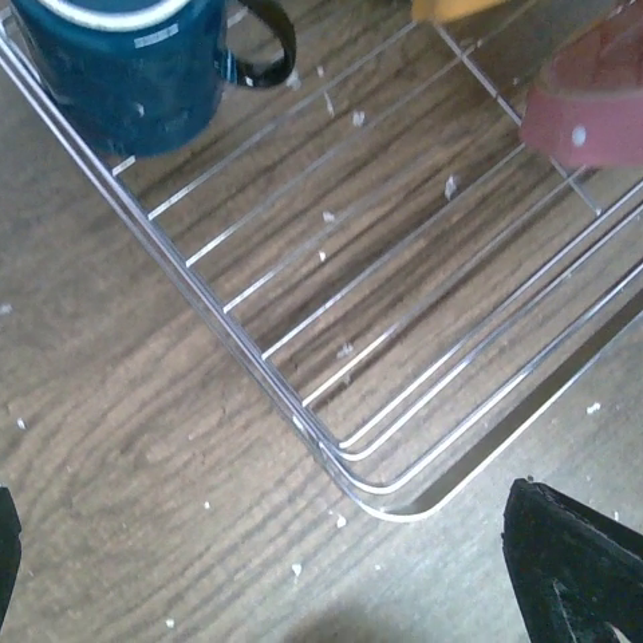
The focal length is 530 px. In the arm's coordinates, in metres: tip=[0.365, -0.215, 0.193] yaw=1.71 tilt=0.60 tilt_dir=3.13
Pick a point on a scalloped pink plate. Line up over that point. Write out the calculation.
Scalloped pink plate: pixel (604, 101)
Where the gripper would land: (226, 446)
Error right in the image ~ 0.154 m
Error up in the image ~ 0.144 m
Image right, in the arm's axes = (cos(yaw), sin(yaw)) = (cos(1.71), sin(1.71)) = (-0.139, 0.990)
Image up, in the arm's axes = (-sin(yaw), cos(yaw)) = (-0.990, -0.139)
Move = error right * image right + error up * image up = 0.154 * (-0.139, 0.990) + 0.144 * (-0.990, -0.139) = (-0.164, 0.132) m
Target = tip + move = (0.365, -0.215) + (-0.164, 0.132) = (0.201, -0.083) m
Distance to move = sqrt((-0.164)**2 + 0.132**2) = 0.211 m
Already lined up (within 0.02 m)? 0.211 >= 0.02, so no
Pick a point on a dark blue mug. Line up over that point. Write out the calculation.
Dark blue mug: pixel (134, 70)
Where the gripper would land: (226, 446)
Error right in the image ~ -0.037 m
Error up in the image ~ 0.145 m
Image right, in the arm's axes = (cos(yaw), sin(yaw)) = (cos(1.71), sin(1.71)) = (-0.139, 0.990)
Image up, in the arm's axes = (-sin(yaw), cos(yaw)) = (-0.990, -0.139)
Move = error right * image right + error up * image up = -0.037 * (-0.139, 0.990) + 0.145 * (-0.990, -0.139) = (-0.138, -0.057) m
Target = tip + move = (0.365, -0.215) + (-0.138, -0.057) = (0.227, -0.272) m
Distance to move = sqrt((-0.138)**2 + (-0.057)**2) = 0.149 m
Already lined up (within 0.02 m)? 0.149 >= 0.02, so no
